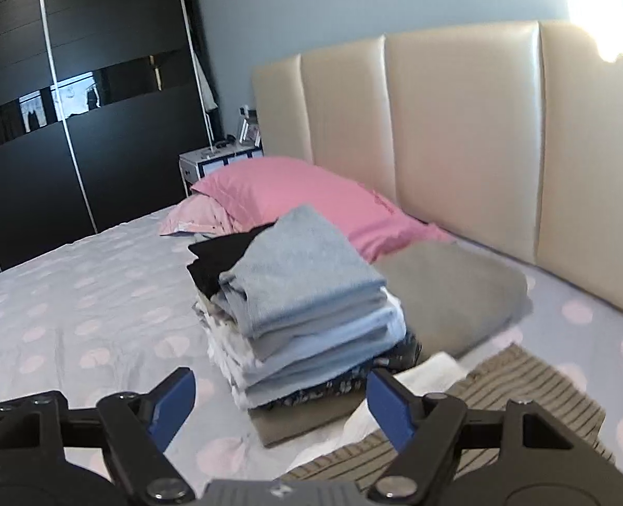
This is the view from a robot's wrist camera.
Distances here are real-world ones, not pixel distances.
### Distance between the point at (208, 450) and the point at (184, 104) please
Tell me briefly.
I get 226.7 cm.

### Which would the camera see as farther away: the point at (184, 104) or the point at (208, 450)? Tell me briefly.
The point at (184, 104) is farther.

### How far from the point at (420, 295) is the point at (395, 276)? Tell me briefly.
7.8 cm

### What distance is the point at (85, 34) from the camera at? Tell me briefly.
That's 179.0 cm.

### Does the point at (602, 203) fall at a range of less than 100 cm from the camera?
Yes

